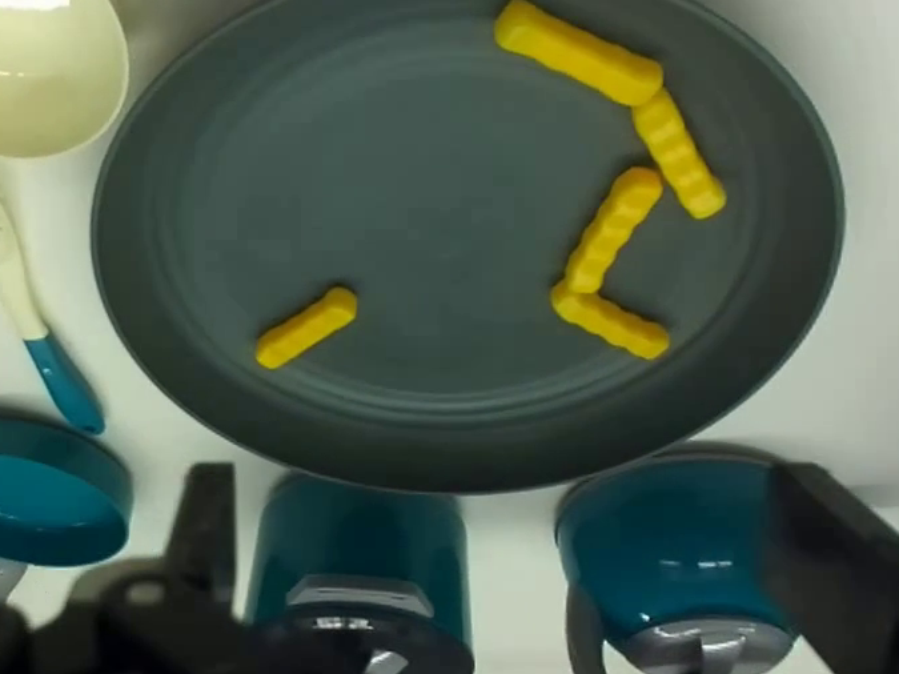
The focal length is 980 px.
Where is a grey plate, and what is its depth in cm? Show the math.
Location: (380, 168)
Endpoints: (92, 226), (843, 226)
Size in pixels = 843 − 92 = 751 px
Real size ≈ 25.2 cm
Depth = focal length × real size / size in pixels = 980 × 25.2 / 751 = 32.9 cm
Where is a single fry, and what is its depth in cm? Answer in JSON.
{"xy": [308, 327], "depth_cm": 39.5}
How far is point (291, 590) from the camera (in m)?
0.429
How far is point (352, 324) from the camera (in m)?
0.406
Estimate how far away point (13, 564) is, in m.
0.547
